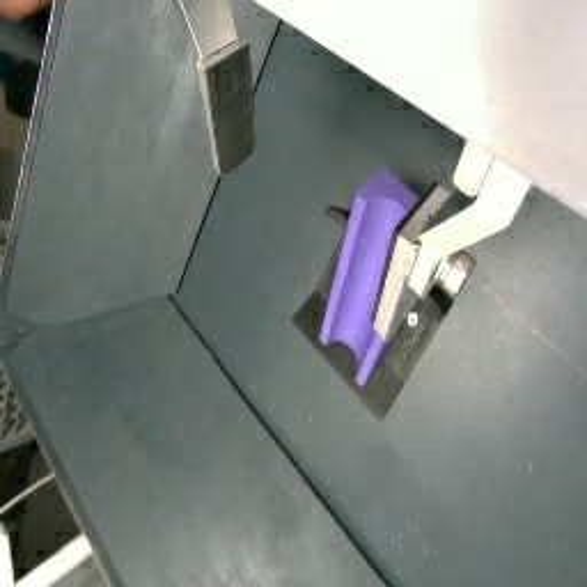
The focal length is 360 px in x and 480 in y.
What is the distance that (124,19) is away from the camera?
381 mm

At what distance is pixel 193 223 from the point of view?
47.5 centimetres

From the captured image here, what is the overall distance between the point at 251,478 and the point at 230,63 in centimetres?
36.9

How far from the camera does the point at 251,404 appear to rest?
468 millimetres

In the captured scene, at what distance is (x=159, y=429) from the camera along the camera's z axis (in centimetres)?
44.8

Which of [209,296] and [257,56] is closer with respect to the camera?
[257,56]

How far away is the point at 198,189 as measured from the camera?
459 mm

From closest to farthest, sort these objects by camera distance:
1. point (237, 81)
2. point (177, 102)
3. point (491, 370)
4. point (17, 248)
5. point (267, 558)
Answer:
1. point (237, 81)
2. point (491, 370)
3. point (267, 558)
4. point (177, 102)
5. point (17, 248)

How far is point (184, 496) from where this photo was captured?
417mm

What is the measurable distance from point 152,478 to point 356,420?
24.7 centimetres

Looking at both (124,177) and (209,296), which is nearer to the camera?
(124,177)

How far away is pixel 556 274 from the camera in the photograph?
0.299 metres

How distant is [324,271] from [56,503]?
1664 mm

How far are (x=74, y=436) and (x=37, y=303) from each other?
0.505 feet

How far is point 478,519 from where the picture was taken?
34.1 cm

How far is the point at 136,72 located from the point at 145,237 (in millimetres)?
152

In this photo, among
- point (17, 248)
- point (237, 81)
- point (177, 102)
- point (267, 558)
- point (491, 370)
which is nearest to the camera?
point (237, 81)

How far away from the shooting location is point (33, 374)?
0.474 metres

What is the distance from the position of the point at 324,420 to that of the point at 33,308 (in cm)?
41.3

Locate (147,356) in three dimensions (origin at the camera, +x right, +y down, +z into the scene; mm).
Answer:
(-189, 65, 486)

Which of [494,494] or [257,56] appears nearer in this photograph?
[494,494]

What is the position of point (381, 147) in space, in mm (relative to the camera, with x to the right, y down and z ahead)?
(96, -111, 363)

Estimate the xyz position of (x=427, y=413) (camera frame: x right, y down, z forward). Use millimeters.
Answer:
(141, 91, 358)
